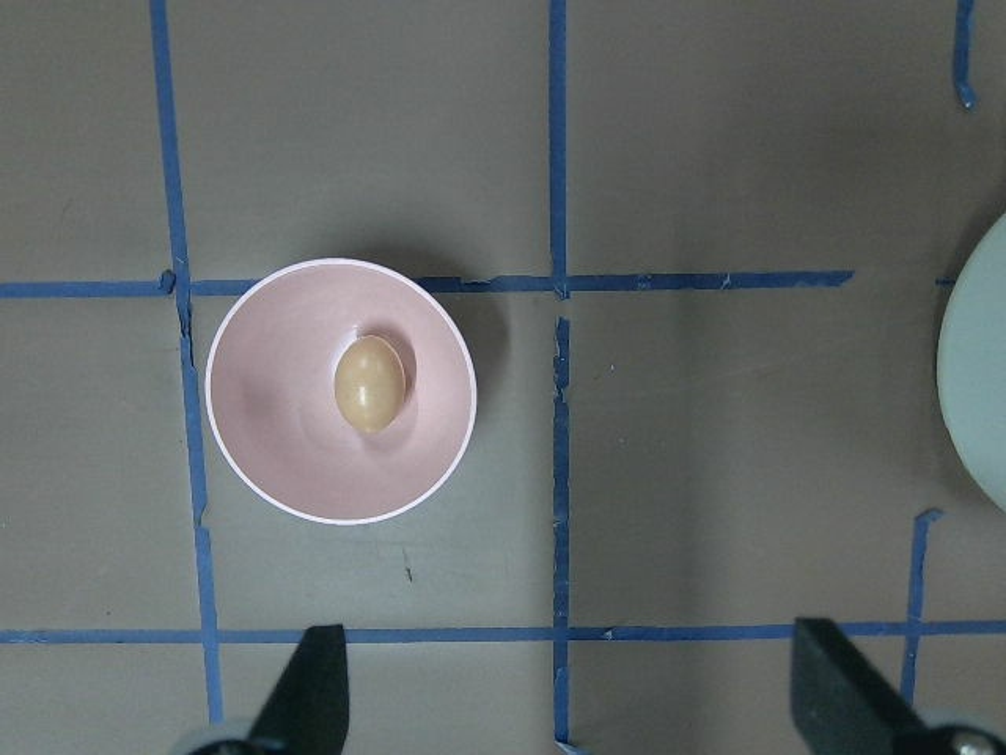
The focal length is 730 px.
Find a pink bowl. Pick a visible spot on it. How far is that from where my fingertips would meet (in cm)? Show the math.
Where the fingertips would meet: at (563, 641), depth ≈ 16.0 cm
Pink bowl: at (280, 431), depth ≈ 44.8 cm
Ahead = object depth - fingertip depth = 44.8 - 16.0 = 28.8 cm
Right of the fingertips ≈ -15.3 cm
Down from the fingertips ≈ -2.4 cm
Total distance = √(ahead² + right² + down²) = √(28.8² + (-15.3)² + (-2.4)²) = 32.7 cm
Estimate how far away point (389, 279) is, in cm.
40.1
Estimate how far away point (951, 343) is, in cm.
45.0
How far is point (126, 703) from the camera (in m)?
0.509
